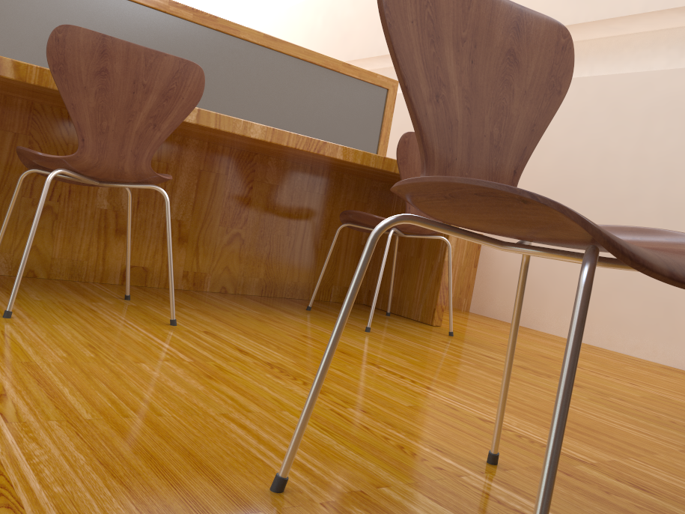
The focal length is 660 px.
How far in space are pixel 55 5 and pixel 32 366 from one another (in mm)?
1442

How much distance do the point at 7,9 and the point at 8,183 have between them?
538mm

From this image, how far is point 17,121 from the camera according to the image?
2070 millimetres

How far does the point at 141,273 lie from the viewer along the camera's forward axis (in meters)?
2.38

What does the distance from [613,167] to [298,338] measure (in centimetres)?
182

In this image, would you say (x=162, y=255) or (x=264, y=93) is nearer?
(x=162, y=255)

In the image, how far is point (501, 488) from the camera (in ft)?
3.14

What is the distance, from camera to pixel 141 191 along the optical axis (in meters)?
2.34

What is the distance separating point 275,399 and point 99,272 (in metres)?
1.31

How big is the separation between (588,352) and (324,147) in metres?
1.36

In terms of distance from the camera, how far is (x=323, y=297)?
288cm

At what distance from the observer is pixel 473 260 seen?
3.48 meters

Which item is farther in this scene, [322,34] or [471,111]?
[322,34]

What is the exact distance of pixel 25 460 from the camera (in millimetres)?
777

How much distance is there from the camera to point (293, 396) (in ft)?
4.13

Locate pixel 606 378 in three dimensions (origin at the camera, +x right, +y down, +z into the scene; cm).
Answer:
(83, 38, 210)

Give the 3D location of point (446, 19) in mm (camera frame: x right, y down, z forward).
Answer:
(134, -305, 862)

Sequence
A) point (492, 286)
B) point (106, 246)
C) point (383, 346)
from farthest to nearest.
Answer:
1. point (492, 286)
2. point (106, 246)
3. point (383, 346)

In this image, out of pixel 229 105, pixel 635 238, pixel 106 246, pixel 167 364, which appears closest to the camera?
pixel 635 238

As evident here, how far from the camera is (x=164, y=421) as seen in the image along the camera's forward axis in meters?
1.00

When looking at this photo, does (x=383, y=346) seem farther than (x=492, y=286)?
No

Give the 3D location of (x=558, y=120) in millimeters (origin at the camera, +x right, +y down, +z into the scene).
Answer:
(1038, -655, 3211)

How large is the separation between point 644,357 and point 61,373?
2.38 m
